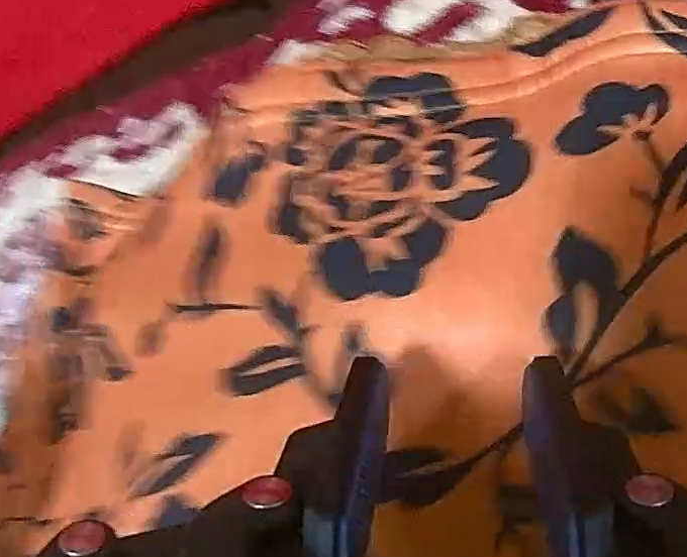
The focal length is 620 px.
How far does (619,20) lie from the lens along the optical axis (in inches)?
5.37

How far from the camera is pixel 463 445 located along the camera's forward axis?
0.120 meters

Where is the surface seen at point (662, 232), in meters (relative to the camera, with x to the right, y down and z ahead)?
(0.063, -0.008, 0.113)

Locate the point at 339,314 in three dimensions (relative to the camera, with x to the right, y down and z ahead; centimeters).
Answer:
(-0.1, 0.9, 15.0)

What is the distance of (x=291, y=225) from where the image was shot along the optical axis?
172 millimetres

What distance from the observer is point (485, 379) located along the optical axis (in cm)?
12.2

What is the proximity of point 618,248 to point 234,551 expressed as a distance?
0.092 metres

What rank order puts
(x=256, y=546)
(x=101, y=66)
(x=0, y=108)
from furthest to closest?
(x=0, y=108)
(x=101, y=66)
(x=256, y=546)

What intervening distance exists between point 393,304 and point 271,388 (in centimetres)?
3.7

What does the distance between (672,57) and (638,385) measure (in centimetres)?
8.0

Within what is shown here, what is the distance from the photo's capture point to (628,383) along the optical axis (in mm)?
104

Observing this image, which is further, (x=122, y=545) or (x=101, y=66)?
(x=101, y=66)

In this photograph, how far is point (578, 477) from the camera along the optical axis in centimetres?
8.1

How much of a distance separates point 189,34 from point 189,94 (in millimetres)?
88

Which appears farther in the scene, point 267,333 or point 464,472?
point 267,333

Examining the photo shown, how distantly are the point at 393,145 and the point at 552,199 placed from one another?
49 mm

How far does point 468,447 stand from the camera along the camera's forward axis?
120 millimetres

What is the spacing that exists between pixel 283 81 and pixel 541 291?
0.389 ft

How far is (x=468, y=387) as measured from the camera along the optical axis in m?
0.124

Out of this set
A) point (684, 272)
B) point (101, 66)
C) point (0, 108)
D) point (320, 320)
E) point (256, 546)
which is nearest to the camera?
point (256, 546)

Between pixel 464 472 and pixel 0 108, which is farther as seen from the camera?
pixel 0 108

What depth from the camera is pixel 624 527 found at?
0.241 feet

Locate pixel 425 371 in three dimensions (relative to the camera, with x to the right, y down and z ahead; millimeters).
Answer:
(17, 20, 130)
